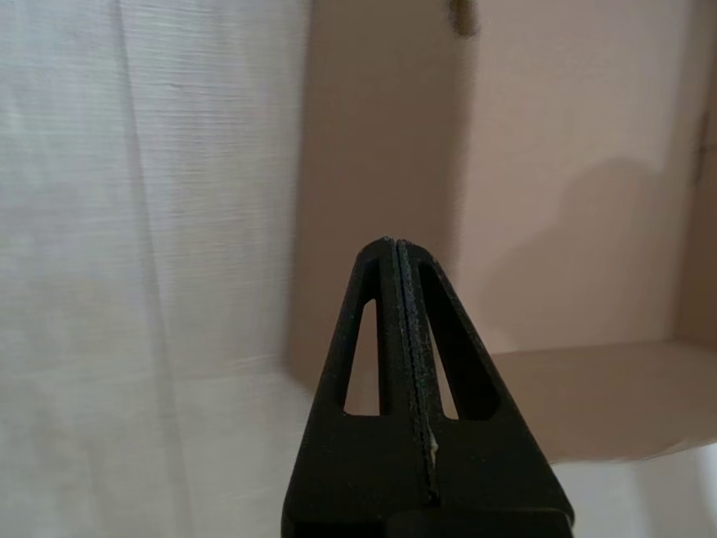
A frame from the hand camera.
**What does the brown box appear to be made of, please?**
The box appears to be made of cardboard.

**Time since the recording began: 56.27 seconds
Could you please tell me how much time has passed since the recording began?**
56.27 seconds

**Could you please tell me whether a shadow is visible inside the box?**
Yes, a soft shadow falls across the inside of the box.

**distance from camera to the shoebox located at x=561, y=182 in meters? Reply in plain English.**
Roughly 0.31m.

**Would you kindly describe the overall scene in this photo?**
A dark gripper points into the view from the bottom edge, with its fingers close together. Behind it is an open brown box, partly cut off by the right side of the photo, resting on a pale surface with faint lines. The background is somewhat blurry.

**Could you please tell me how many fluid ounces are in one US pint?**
16 US fluid ounces

